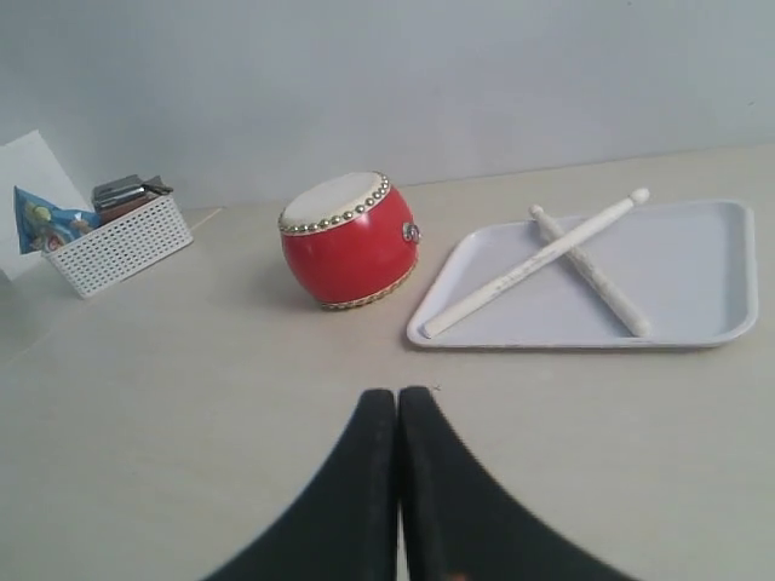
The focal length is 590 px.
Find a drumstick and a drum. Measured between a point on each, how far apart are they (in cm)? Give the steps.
Drumstick: pixel (598, 223), depth: about 52.6 cm
Drum: pixel (348, 233), depth: about 57.1 cm
Gap across the image: about 22.3 cm
Depth gap = 57.1 - 52.6 = 4.5 cm
Total distance = sqrt(gap across the image^2 + depth gap^2) = sqrt(22.3^2 + 4.5^2) = 22.7 cm
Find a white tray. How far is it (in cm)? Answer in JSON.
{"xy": [682, 259], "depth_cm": 48.6}
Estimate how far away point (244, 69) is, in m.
0.911
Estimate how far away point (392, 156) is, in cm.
86.5
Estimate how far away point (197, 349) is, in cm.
67.8
